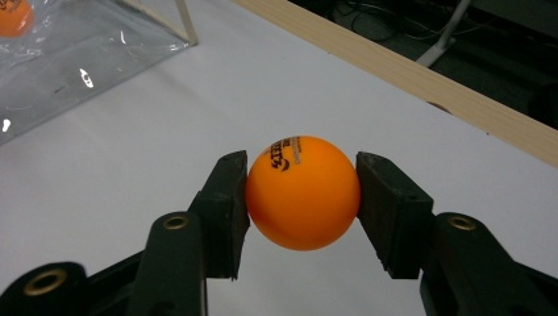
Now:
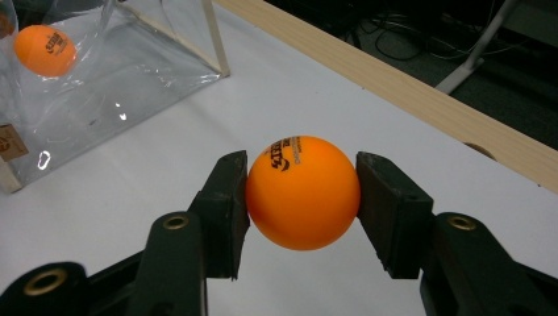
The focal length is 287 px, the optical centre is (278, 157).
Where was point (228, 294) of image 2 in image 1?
hidden
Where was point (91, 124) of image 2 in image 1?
[56, 92]
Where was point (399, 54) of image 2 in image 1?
[374, 35]
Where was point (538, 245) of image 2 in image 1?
[486, 185]
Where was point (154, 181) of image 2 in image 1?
[123, 143]
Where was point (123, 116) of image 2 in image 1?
[89, 84]
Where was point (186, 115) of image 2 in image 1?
[154, 81]
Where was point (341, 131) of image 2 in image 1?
[308, 92]
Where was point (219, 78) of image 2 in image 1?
[187, 46]
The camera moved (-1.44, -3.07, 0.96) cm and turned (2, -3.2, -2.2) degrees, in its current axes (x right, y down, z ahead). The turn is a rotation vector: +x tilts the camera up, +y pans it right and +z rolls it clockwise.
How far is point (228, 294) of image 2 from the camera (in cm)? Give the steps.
In image 1: hidden, so can't triangulate
Depth ≈ 20.8 cm
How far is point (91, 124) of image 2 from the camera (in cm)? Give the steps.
In image 1: (56, 92)
Lens distortion: small
Corrected for the turn = (56, 92) rotated by (-2, 3.2, 2.2) degrees = (84, 97)
Parallax in y = 97 - 124 = -27 px
Pixels from centre = 97 - 157 = -60 px
Depth = (focal length × move down - pixels from centre × move ahead) / parallax = (287 × (-3.07) - (-60) × 0.96) / (-27) = (-881.09 - (-57.6)) / (-27) = -823.49 / (-27) = 30.5 cm
